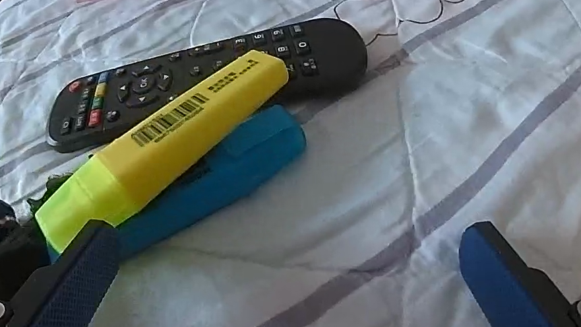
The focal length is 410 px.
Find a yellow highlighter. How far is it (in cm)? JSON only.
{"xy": [135, 168], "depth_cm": 11.5}
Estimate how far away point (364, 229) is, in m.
0.122
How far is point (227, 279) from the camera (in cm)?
11.6
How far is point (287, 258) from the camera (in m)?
0.118
